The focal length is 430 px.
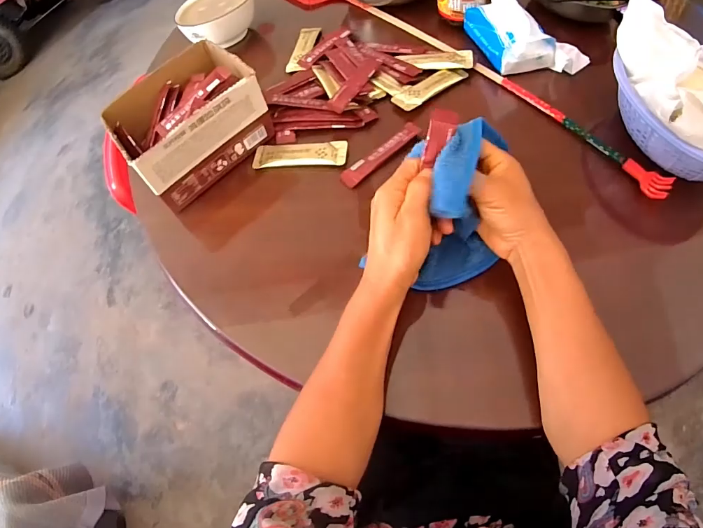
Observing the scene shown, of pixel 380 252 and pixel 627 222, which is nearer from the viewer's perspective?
pixel 380 252

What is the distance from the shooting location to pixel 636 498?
0.733ft

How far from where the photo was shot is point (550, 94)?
0.534 metres

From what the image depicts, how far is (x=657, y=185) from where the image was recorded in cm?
39.8

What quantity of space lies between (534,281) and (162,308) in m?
1.055

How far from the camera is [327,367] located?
338 millimetres

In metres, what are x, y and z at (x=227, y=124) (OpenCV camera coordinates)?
(-0.141, -0.156, 0.451)

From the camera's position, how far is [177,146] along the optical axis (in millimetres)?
417

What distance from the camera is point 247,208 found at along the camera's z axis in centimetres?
55.9

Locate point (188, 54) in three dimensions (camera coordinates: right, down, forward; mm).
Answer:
(-215, -267, 479)

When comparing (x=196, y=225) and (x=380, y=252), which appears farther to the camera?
(x=196, y=225)

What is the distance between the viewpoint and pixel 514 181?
33.9 centimetres

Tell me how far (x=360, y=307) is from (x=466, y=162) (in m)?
0.147

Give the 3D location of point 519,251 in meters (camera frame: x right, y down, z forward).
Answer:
(0.143, -0.008, 0.344)

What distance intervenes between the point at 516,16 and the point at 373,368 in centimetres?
47.4

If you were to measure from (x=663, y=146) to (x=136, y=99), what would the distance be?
24.90 inches

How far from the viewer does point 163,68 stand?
18.47 inches

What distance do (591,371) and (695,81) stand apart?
1.097 feet

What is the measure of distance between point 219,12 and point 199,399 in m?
0.869

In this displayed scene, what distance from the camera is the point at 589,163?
516mm
